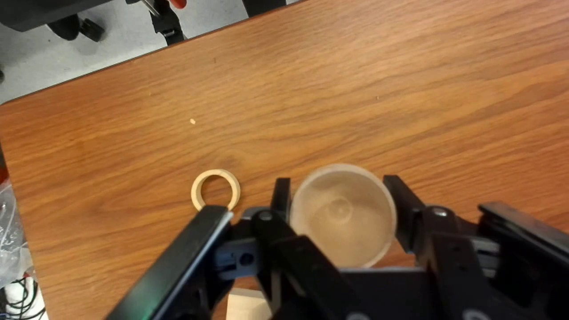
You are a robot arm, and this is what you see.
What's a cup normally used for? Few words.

Holding drinks

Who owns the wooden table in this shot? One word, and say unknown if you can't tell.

Unknown

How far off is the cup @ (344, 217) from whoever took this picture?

6.7 in

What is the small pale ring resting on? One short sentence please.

The ring is resting on the wooden tabletop.

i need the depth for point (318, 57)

11.2 in

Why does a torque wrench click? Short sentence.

It clicks to signal that the set torque has been reached.

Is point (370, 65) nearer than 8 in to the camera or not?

Nope

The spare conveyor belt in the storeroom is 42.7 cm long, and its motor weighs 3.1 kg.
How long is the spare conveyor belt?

42.7 cm

